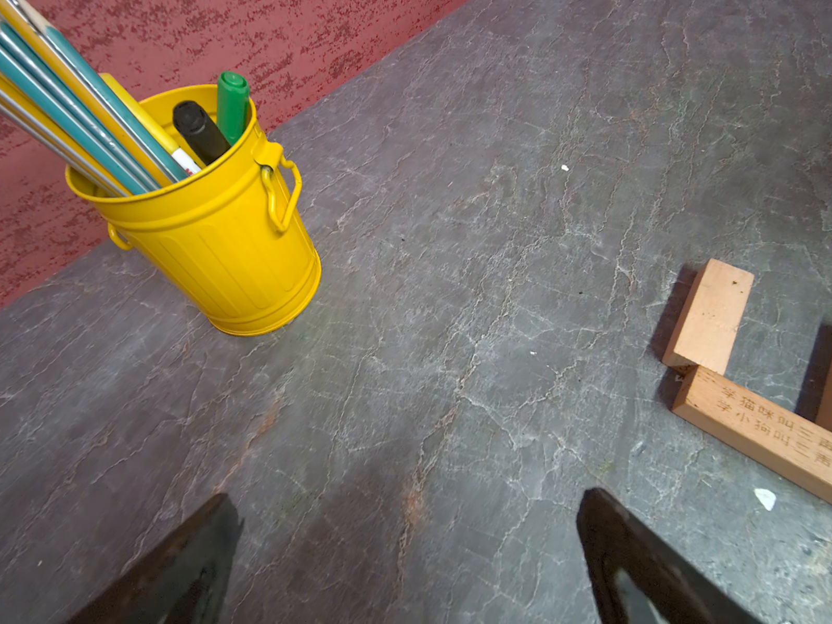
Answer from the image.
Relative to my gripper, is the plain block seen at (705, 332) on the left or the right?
right
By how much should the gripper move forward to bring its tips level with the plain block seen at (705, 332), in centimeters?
10.9 cm
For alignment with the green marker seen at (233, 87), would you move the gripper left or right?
left
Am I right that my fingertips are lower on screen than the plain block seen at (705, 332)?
yes
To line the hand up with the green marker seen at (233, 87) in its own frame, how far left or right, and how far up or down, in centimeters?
left: 8.7 cm / up: 10.1 cm
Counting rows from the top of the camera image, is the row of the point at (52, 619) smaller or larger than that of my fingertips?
larger
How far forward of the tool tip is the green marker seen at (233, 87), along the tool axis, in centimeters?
13.9 cm
